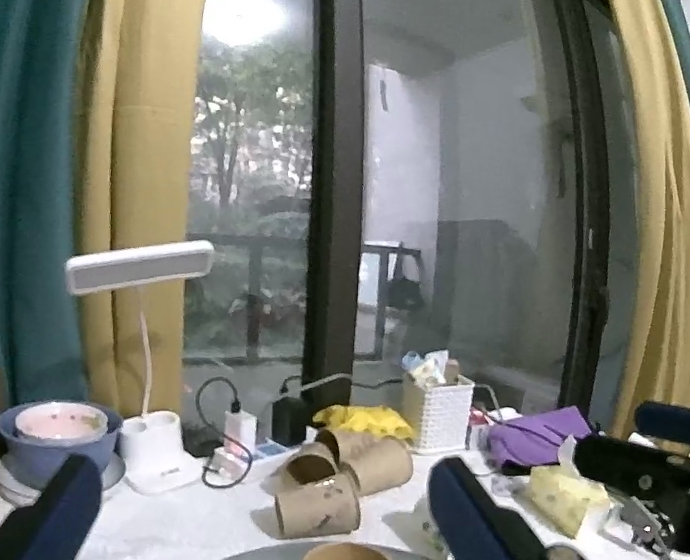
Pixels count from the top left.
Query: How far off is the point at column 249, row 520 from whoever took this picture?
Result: approximately 46.8 cm
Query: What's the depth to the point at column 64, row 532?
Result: approximately 7.5 cm
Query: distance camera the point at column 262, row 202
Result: approximately 77.7 cm
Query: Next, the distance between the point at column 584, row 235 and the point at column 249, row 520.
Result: approximately 117.7 cm
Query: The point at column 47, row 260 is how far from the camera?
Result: approximately 47.6 cm
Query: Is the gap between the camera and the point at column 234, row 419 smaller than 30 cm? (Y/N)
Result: N
